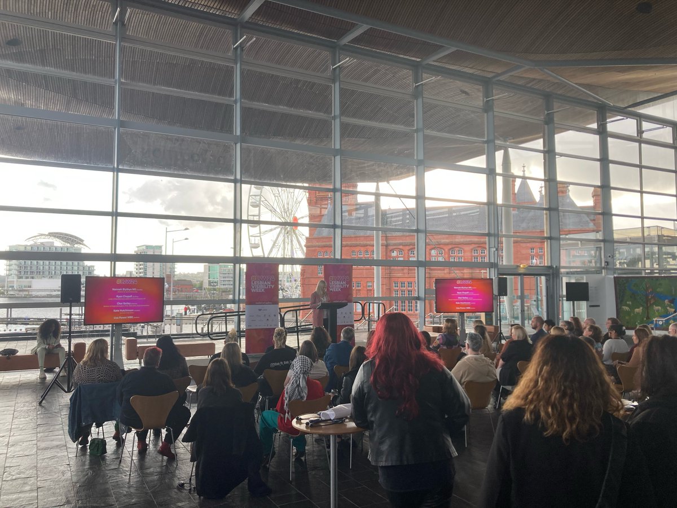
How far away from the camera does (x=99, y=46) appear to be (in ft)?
31.7

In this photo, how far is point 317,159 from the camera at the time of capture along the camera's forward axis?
1152 cm

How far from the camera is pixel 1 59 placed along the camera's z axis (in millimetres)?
8938

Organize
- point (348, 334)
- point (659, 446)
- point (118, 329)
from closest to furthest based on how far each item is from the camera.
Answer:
point (659, 446) → point (348, 334) → point (118, 329)

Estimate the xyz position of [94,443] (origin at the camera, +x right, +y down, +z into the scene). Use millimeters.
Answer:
(-2525, 1959, 5410)

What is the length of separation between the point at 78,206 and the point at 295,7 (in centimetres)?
534

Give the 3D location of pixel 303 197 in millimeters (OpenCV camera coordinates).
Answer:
(-756, -1203, 11203)

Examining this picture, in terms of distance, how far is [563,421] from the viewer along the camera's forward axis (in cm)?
166

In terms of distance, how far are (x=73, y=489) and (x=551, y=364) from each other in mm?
4366

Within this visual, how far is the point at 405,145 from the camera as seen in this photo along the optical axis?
12.6m

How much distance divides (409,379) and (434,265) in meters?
10.5

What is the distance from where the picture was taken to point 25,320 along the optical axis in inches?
374

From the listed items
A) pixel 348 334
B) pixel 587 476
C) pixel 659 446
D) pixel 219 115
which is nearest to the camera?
pixel 587 476

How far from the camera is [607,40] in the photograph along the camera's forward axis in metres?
10.1

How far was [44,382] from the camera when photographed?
30.6 ft

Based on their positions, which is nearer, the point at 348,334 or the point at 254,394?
the point at 254,394

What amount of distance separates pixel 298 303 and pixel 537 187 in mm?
7743

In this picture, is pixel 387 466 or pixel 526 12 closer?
pixel 387 466

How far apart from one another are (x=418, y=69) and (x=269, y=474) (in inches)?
417

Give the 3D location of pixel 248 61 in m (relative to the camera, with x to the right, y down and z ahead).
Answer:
(-1.87, -4.01, 10.88)

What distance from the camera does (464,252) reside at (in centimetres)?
1320

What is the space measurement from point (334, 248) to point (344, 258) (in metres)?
0.34

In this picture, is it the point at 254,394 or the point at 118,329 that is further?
the point at 118,329
